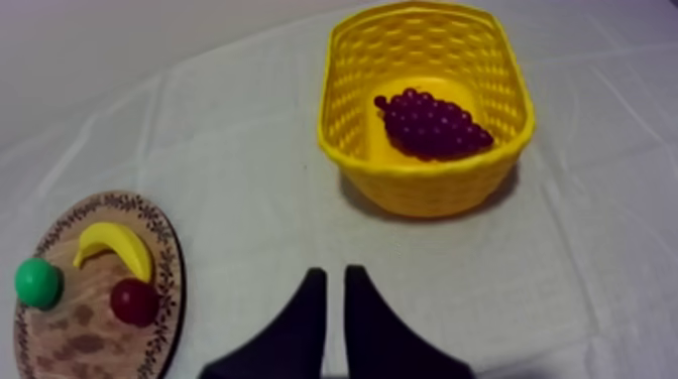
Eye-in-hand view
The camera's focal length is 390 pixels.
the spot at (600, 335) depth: 28.1 centimeters.
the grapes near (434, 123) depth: 37.3 centimeters.
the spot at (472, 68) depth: 41.7 centimeters.
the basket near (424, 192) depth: 30.7 centimeters.
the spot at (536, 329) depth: 29.8 centimeters.
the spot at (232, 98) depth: 50.3 centimeters.
